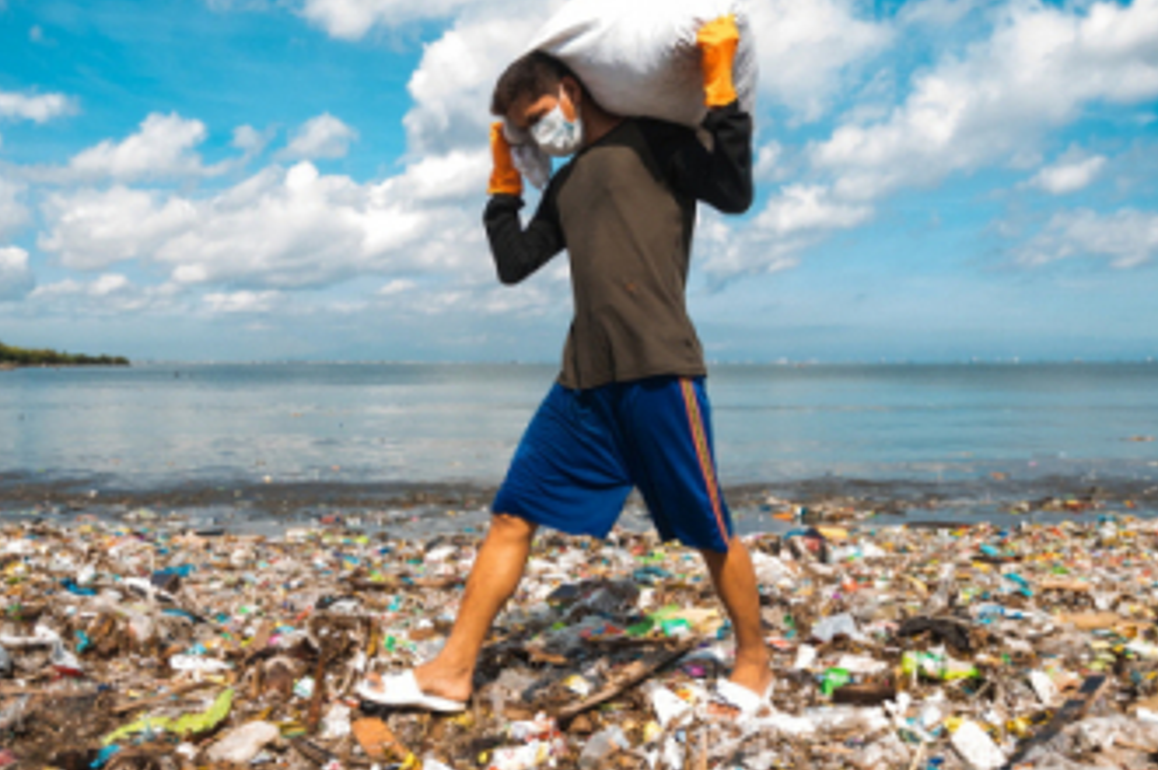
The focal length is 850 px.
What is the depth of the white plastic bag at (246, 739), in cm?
287.1
